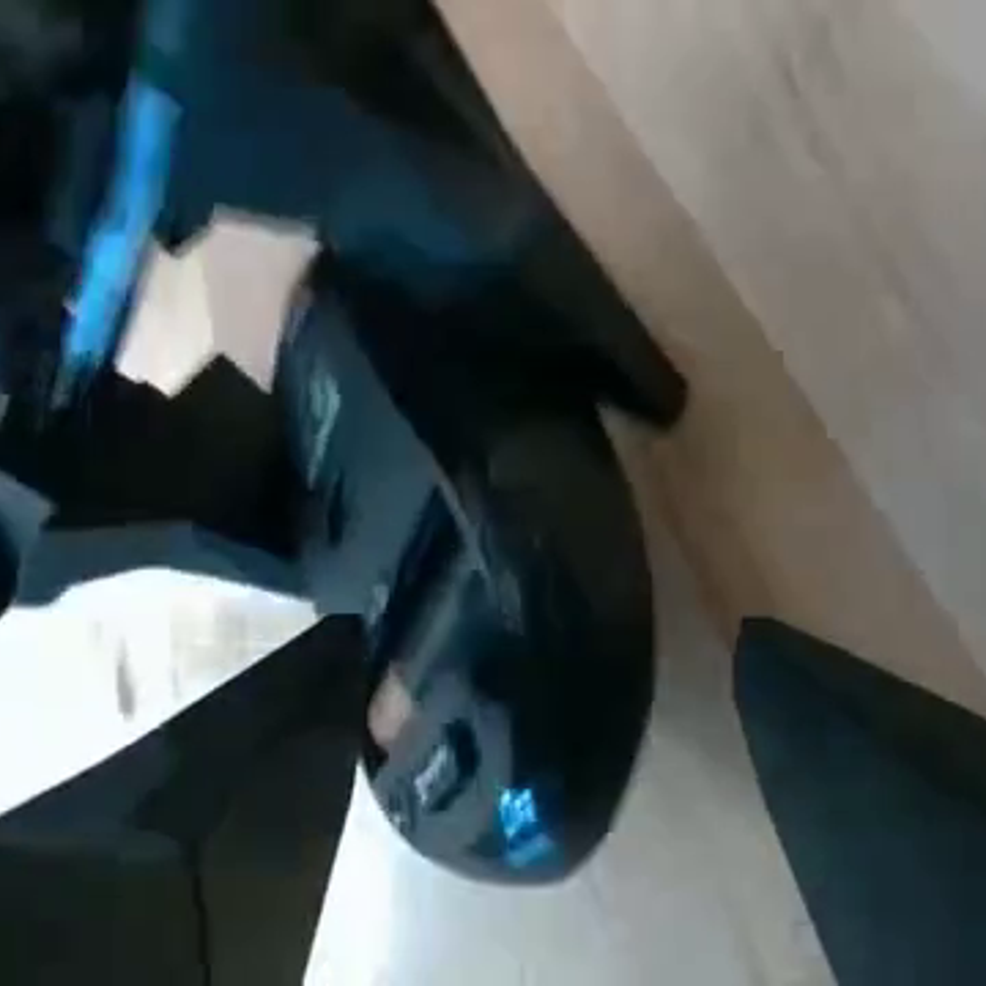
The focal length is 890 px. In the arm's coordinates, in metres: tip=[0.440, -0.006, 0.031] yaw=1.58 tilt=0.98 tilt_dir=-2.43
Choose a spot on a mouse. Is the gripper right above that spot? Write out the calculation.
Mouse: pixel (491, 658)
Going straight down, the gripper lands at: (565, 655)
Gap right in the picture ≈ 0.004 m
Gap up in the picture ≈ -0.003 m
Picture right, in the arm's axes = (cos(yaw), sin(yaw)) = (cos(1.58), sin(1.58)) = (-0.009, 1.000)
Picture up, in the arm's axes = (-sin(yaw), cos(yaw)) = (-1.000, -0.009)
Move = gap right * picture right + gap up * picture up = 0.004 * (-0.009, 1.000) + (-0.003) * (-1.000, -0.009) = (0.003, 0.004) m
New position = tip + move = (0.440, -0.006) + (0.003, 0.004) = (0.443, -0.002) m
Length of the move = sqrt(0.003^2 + 0.004^2) = 0.005 m
Lined up (within 0.02 m)? 0.005 < 0.02, so yes
